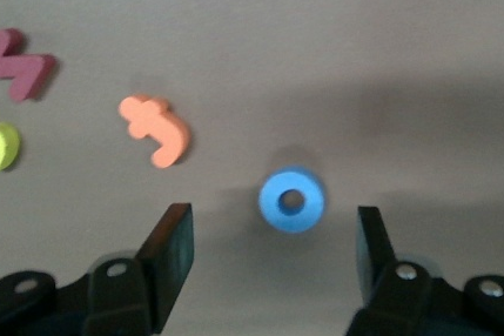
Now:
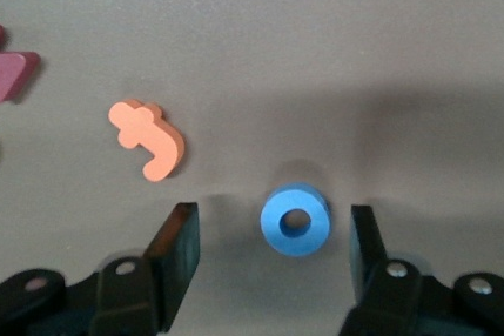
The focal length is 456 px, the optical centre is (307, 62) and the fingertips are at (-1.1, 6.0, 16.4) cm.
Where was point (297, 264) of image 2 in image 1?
[295, 240]
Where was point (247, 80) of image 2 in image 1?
[244, 73]
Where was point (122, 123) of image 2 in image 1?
[132, 116]
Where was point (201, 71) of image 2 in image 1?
[202, 66]
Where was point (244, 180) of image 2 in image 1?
[244, 164]
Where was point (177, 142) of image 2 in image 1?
[183, 132]
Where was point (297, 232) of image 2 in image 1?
[294, 211]
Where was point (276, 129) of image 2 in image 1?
[272, 117]
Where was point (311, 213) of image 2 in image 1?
[307, 192]
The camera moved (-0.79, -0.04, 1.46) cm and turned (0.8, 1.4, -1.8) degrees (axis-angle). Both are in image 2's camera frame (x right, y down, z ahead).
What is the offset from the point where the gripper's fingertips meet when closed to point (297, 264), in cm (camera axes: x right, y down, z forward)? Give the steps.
Same point in image 1: (295, 240)
Lens distortion: small
Corrected for the turn = (295, 240) rotated by (-0.8, -1.4, 1.8) degrees = (278, 247)
Disparity in x = 278 − 297 = -19 px
Pixels from centre = 278 − 307 = -29 px
Depth = (focal length × move right − pixels from centre × move ahead) ÷ disparity = (456 × (-0.79) − (-29) × 1.46) ÷ (-19) = (-360.24 − (-42.34)) ÷ (-19) = -317.9 ÷ (-19) = 16.7 cm
Right of the camera = (x − centre x) × depth ÷ focal length = (297 − 307) × 16.7 ÷ 456 = -0.4 cm
Down from the camera = (y − centre y) × depth ÷ focal length = (264 − 62) × 16.7 ÷ 456 = 7.4 cm
From the fingertips = (right, down, depth) − fingertips = (-0.4, 7.4, 16.7) − (-1.1, 6.0, 16.4) = (0.7, 1.4, 0.3) cm
Between the fingers? maybe
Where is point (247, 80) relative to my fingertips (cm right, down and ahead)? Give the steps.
Same point in image 1: (244, 73)
Lens distortion: small
Corrected for the turn = (244, 73) rotated by (-0.8, -1.4, 1.8) degrees = (232, 77)
Disparity in x = 232 − 247 = -15 px
Pixels from centre = 232 − 307 = -75 px
Depth = (focal length × move right − pixels from centre × move ahead) ÷ disparity = (456 × (-0.79) − (-75) × 1.46) ÷ (-15) = (-360.24 − (-109.5)) ÷ (-15) = -250.74 ÷ (-15) = 16.7 cm
Right of the camera = (x − centre x) × depth ÷ focal length = (247 − 307) × 16.7 ÷ 456 = -2.2 cm
Down from the camera = (y − centre y) × depth ÷ focal length = (80 − 62) × 16.7 ÷ 456 = 0.7 cm
From the fingertips = (right, down, depth) − fingertips = (-2.2, 0.7, 16.7) − (-1.1, 6.0, 16.4) = (-1.1, -5.3, 0.3) cm
Between the fingers? no
